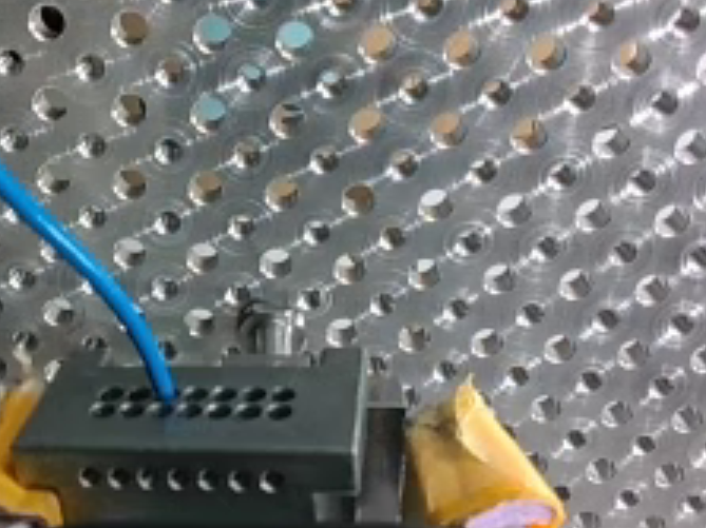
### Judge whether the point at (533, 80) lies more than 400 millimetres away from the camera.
No.

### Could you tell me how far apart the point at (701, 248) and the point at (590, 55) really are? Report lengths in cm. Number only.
6.3

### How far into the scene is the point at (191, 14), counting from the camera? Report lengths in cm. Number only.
23.0

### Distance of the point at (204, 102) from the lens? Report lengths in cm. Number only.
24.0

